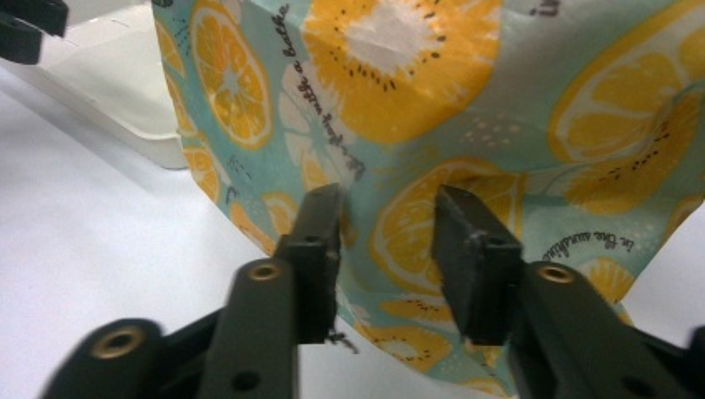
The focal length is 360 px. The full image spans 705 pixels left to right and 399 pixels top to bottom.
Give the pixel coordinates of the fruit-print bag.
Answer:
[433, 107]

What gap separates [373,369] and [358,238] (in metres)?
0.117

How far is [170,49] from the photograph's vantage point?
6.80 inches

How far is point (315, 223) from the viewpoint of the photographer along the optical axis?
0.085m

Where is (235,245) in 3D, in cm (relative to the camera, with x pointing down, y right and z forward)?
(3.0, -7.7, 24.1)

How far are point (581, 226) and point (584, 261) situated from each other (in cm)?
1.3

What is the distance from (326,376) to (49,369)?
0.481ft

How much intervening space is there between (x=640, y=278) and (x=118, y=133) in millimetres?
406

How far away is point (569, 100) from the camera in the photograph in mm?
87

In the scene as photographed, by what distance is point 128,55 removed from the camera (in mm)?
397

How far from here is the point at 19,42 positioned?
20.1 centimetres

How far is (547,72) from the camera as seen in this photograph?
3.20 inches

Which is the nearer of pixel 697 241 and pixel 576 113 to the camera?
pixel 576 113

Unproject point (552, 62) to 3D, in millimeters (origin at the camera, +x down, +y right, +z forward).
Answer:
(-29, 43, 76)

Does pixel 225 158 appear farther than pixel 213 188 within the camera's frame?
No

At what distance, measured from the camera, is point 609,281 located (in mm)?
121

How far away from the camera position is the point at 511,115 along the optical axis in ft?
0.329

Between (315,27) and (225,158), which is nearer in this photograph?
(315,27)
